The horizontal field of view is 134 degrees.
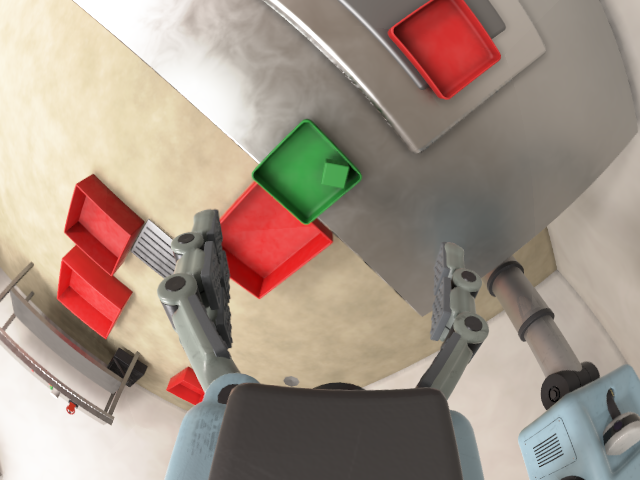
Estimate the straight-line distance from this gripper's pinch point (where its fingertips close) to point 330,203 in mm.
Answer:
307

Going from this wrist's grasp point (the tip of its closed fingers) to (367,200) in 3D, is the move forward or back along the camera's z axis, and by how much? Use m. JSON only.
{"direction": "forward", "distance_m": 0.321}

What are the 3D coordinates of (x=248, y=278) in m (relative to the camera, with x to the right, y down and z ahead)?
(-0.434, 0.234, 1.614)

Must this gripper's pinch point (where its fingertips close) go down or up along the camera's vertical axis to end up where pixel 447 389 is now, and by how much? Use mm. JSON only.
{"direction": "down", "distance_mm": 42}

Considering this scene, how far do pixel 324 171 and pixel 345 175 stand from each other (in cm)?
3.3

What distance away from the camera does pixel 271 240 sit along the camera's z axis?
1.577m

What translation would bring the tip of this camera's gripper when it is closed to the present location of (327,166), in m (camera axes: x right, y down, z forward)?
(0.005, -0.117, 0.259)

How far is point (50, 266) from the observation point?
178.0 cm

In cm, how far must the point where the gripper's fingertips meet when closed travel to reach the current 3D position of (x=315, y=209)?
33.2

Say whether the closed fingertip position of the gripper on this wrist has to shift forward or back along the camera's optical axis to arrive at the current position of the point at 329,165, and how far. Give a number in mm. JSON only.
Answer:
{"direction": "forward", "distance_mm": 258}

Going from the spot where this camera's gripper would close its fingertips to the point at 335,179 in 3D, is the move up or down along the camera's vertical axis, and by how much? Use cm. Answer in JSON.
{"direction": "up", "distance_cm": 9.9}

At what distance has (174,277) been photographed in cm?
8.6

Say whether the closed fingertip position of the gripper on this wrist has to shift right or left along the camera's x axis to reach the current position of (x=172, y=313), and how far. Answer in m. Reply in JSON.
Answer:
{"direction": "left", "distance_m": 0.056}

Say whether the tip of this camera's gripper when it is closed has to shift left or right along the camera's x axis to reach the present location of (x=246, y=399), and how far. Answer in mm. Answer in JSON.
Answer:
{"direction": "left", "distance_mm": 16}

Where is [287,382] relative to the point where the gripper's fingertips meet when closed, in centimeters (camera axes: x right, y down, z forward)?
(-1.1, 1.5, -10.9)

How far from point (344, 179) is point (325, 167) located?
3.5 centimetres

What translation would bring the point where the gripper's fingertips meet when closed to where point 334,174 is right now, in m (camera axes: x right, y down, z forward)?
(0.016, -0.106, 0.266)

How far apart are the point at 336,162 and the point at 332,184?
0.035 meters

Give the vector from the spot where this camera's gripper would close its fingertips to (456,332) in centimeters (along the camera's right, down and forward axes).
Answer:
(4.4, 2.9, -5.8)

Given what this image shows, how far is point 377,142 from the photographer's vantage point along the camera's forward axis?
1.351 ft
